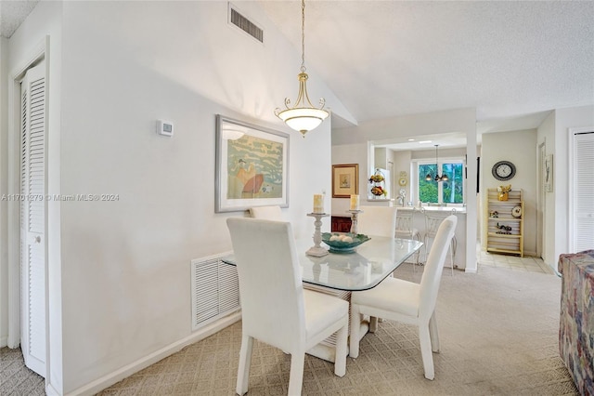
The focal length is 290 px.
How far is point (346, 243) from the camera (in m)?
2.26
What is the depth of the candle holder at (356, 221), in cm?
254.7
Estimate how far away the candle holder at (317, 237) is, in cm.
218.4
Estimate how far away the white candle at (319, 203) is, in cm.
210.4
